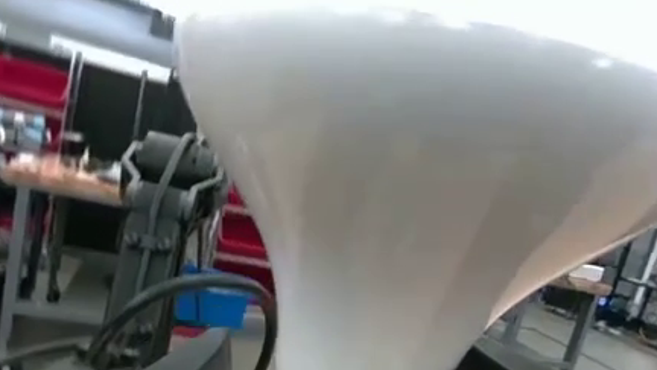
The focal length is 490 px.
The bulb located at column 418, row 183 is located 49 millimetres from the end effector's fingertips.
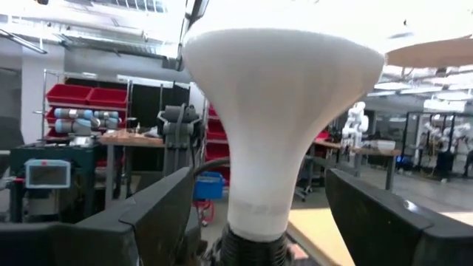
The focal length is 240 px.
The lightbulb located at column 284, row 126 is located 26 millimetres from the end effector's fingertips.
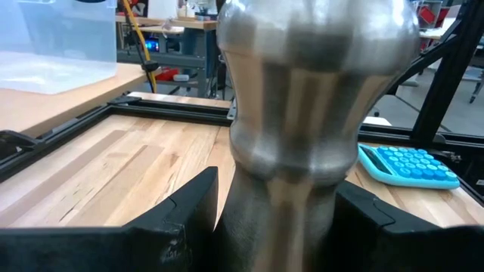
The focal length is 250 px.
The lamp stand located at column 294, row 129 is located 51 millimetres from the end effector's fingertips.
